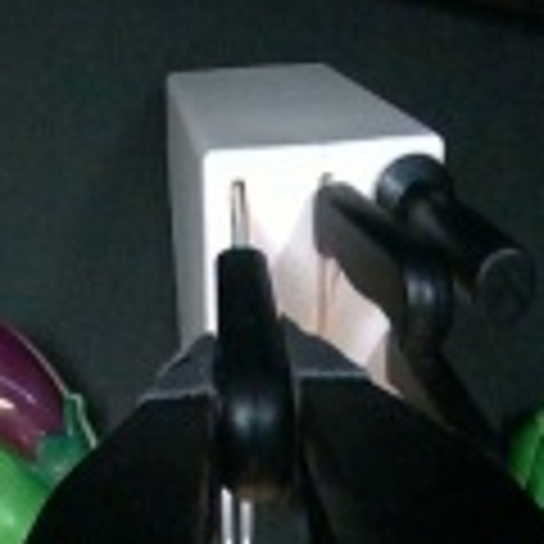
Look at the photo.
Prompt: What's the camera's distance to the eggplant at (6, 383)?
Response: 25.1 cm

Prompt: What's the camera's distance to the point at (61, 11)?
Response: 31.8 cm

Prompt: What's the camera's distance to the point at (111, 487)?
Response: 8.7 cm

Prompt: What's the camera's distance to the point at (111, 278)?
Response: 29.7 cm

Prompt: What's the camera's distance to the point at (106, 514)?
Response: 8.2 cm

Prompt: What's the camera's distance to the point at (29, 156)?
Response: 30.2 cm

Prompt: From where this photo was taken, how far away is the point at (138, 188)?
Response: 30.6 cm

